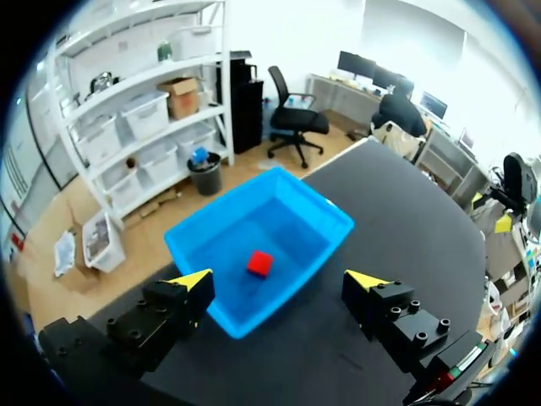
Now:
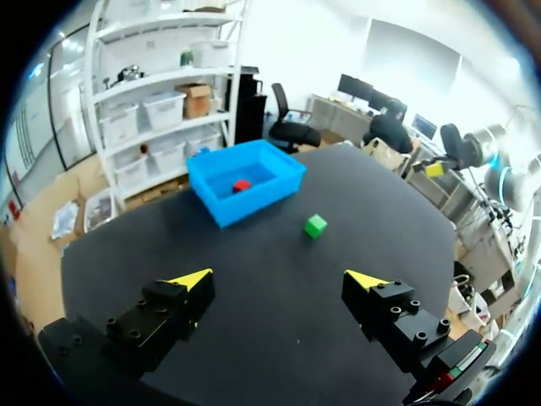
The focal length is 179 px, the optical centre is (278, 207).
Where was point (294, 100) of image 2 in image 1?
[292, 82]
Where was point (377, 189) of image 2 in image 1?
[418, 209]
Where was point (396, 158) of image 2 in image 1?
[410, 142]
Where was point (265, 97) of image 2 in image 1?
[261, 83]
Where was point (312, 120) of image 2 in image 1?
[315, 103]
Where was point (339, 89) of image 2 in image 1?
[339, 67]
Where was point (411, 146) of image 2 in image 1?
[424, 128]
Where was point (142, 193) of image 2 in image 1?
[138, 208]
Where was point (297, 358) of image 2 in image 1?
out of view
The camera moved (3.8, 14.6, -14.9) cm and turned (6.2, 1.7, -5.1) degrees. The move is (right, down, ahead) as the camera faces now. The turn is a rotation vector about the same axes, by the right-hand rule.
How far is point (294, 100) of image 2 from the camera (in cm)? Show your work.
Match in image 1: (292, 82)
Lens distortion: too large to triangulate
Depth ≈ 227.3 cm
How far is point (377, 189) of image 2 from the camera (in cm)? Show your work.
Match in image 1: (418, 209)
Lens distortion: too large to triangulate
Depth ≈ 54.9 cm
